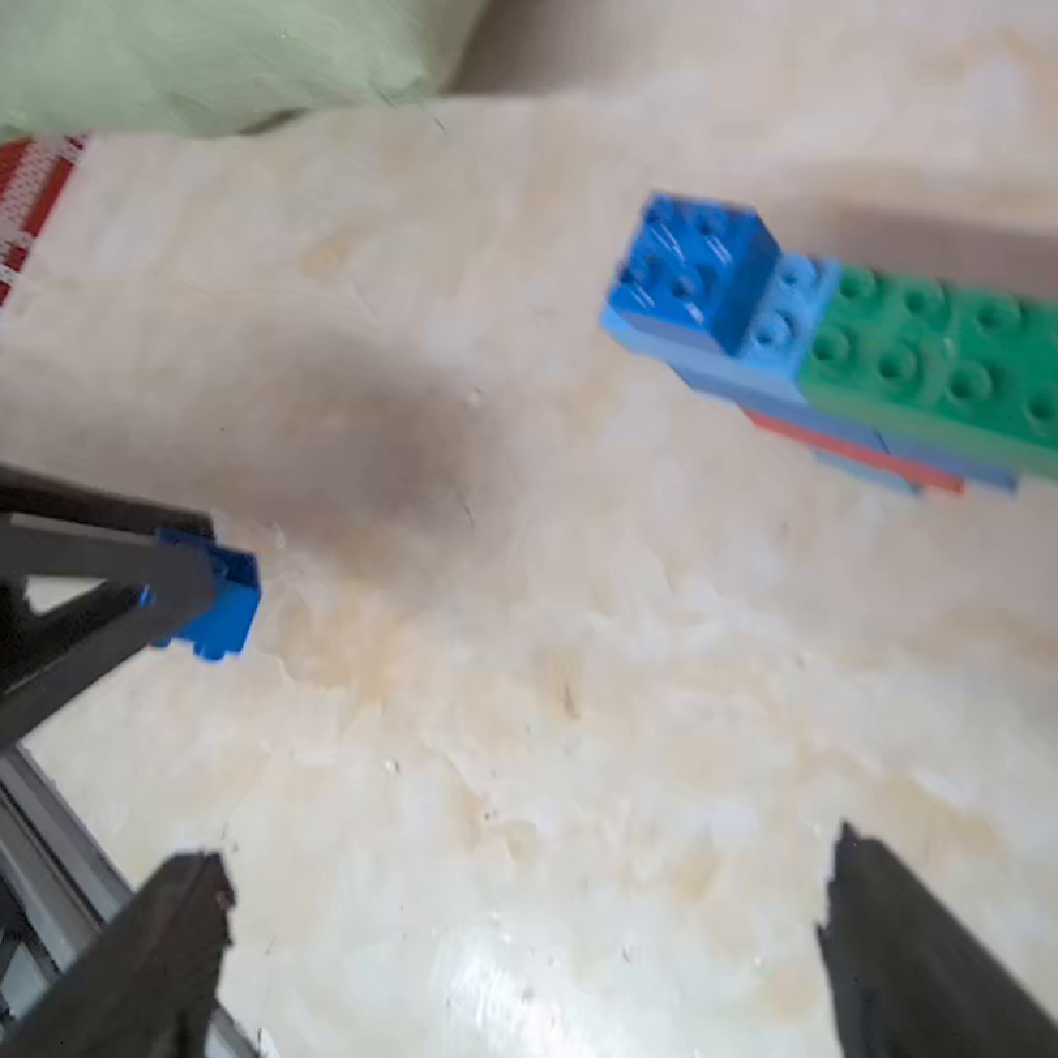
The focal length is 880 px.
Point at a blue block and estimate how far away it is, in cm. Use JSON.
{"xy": [701, 256], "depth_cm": 22.2}
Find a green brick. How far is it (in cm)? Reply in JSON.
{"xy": [996, 376], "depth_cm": 19.1}
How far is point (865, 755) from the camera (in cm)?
25.1
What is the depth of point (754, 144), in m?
0.345
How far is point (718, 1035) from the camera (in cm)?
24.7
